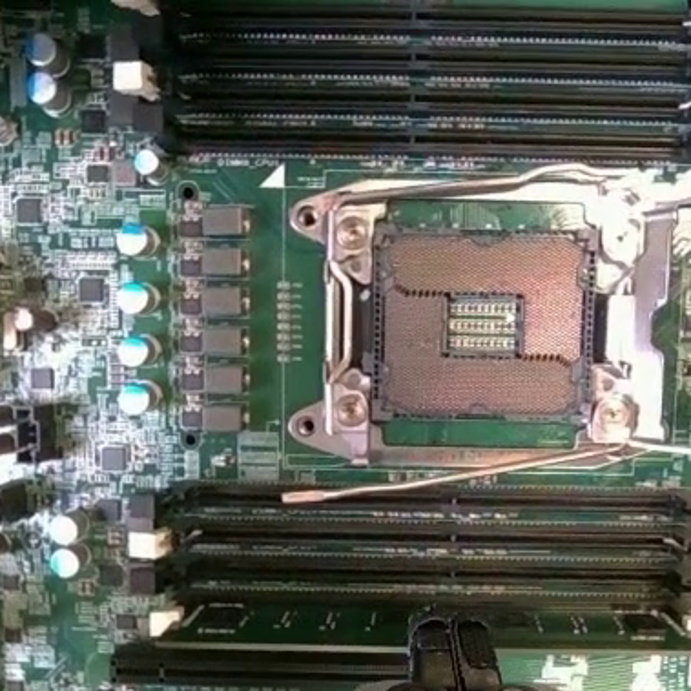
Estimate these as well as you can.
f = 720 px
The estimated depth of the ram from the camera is 20cm.
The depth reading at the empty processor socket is 19cm.
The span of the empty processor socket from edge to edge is 6cm.
